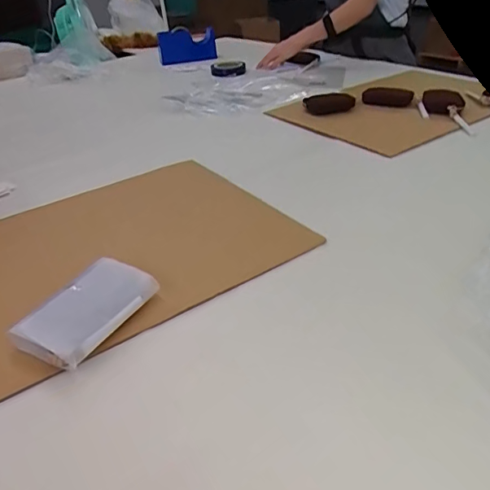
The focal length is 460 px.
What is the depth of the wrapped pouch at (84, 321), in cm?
51.5
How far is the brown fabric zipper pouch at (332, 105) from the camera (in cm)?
106.5
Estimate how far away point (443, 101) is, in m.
1.024
